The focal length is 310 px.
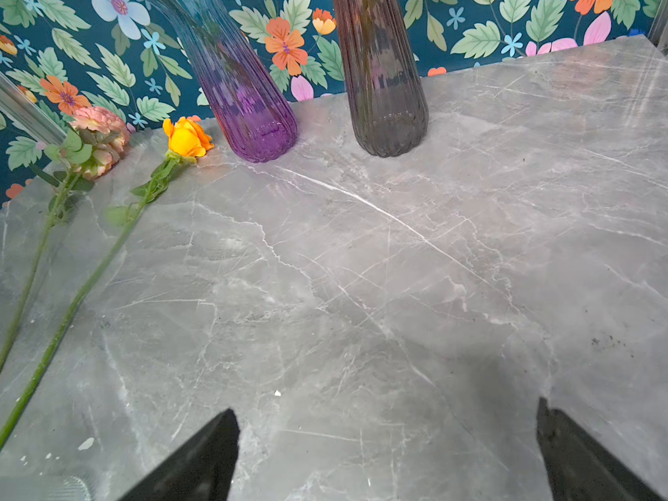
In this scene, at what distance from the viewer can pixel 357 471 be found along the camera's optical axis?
0.217m

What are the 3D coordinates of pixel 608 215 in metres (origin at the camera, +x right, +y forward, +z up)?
(0.257, 0.249, 0.030)

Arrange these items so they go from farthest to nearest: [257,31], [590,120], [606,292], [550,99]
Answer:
[257,31], [550,99], [590,120], [606,292]

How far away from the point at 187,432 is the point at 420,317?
21.6 centimetres

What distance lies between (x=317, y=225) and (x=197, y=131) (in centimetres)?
30.4

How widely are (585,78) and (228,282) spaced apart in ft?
1.708

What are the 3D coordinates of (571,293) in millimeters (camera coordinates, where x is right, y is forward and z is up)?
(196, 225, -34)

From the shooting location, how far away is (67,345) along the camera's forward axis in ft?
1.310

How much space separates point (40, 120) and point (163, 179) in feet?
1.547

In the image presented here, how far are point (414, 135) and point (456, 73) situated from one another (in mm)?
186

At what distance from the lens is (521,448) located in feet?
0.607

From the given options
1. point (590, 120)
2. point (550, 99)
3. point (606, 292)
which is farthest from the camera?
point (550, 99)

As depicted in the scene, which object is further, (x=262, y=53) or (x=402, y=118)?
(x=262, y=53)

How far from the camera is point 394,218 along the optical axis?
1.115 feet

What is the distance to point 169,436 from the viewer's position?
0.288 metres

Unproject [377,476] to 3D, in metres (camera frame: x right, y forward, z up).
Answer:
(0.031, 0.210, -0.146)

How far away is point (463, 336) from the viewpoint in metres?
0.239

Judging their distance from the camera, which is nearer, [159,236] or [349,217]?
[349,217]

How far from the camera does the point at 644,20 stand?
0.394 m

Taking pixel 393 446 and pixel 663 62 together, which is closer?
pixel 393 446

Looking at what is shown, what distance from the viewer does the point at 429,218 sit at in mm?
323

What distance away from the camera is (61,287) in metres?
0.472

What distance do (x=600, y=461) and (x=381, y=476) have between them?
183 millimetres
